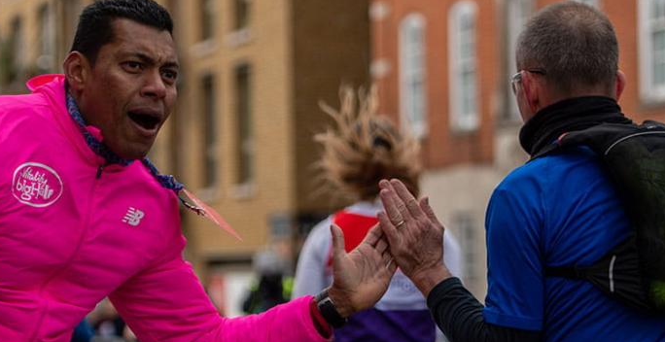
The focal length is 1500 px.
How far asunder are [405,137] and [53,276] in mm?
3150

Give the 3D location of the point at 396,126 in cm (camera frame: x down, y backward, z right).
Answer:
(-22, -751, 32)

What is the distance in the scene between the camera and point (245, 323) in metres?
4.80

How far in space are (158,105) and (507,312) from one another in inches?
52.1

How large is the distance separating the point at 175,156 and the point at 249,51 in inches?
146

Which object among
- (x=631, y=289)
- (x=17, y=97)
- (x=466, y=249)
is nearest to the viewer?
(x=631, y=289)

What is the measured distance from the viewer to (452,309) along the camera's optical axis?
4.11m

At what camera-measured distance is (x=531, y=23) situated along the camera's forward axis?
13.4 ft

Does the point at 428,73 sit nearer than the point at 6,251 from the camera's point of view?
No

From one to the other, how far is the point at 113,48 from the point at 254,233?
81.9 feet

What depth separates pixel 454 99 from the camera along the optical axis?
28321mm

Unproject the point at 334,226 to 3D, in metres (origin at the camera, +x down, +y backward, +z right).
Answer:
(0.17, -4.49, 0.01)

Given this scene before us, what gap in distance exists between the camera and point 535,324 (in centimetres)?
383

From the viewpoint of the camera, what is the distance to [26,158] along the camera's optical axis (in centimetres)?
434

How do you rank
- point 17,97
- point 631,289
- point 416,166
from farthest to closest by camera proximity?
point 416,166 > point 17,97 > point 631,289

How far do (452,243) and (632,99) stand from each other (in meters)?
16.2

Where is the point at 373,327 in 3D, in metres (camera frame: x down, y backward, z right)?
(0.74, -7.01, 0.19)

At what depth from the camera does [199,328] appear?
4830 mm

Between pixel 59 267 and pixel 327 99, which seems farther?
pixel 327 99

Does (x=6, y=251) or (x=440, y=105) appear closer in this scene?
(x=6, y=251)

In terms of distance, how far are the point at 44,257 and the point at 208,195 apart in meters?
27.0

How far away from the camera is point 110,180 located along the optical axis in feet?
15.1

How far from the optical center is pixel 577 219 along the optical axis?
3821mm
